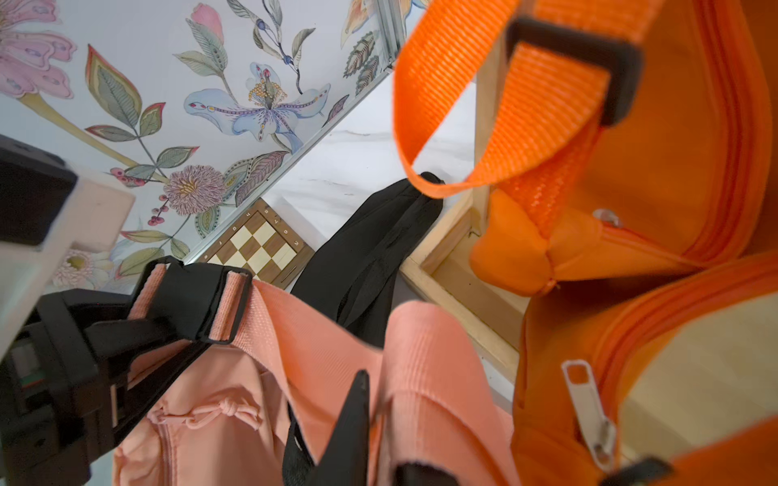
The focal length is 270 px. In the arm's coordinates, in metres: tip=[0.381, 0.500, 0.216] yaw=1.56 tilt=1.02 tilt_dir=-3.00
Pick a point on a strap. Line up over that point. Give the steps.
Strap: pixel (447, 49)
Where the gripper would land: (432, 401)
Gap right in the image ~ 0.035 m
Gap up in the image ~ 0.081 m
Image right, in the arm's axes = (cos(yaw), sin(yaw)) = (cos(1.56), sin(1.56)) = (0.011, 1.000)
Image up, in the arm's axes = (-sin(yaw), cos(yaw)) = (-1.000, 0.011)
Move = gap right * image right + gap up * image up = 0.035 * (0.011, 1.000) + 0.081 * (-1.000, 0.011) = (-0.081, 0.036) m
Goal = tip + move = (0.381, 0.500) + (-0.081, 0.036) = (0.300, 0.536) m
Length of the move = sqrt((-0.081)**2 + 0.036**2) = 0.089 m
Lined up before moving (within 0.02 m)? 0.089 >= 0.02, so no
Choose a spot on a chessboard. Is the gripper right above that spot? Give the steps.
Chessboard: pixel (260, 245)
Where the gripper would land: (432, 401)
Gap right in the image ~ -0.203 m
Gap up in the image ~ 0.164 m
Image right, in the arm's axes = (cos(yaw), sin(yaw)) = (cos(1.56), sin(1.56)) = (0.011, 1.000)
Image up, in the arm's axes = (-sin(yaw), cos(yaw)) = (-1.000, 0.011)
Move = gap right * image right + gap up * image up = -0.203 * (0.011, 1.000) + 0.164 * (-1.000, 0.011) = (-0.166, -0.201) m
Goal = tip + move = (0.381, 0.500) + (-0.166, -0.201) = (0.215, 0.299) m
Length of the move = sqrt((-0.166)**2 + (-0.201)**2) = 0.261 m
Lined up (within 0.02 m)? 0.261 >= 0.02, so no
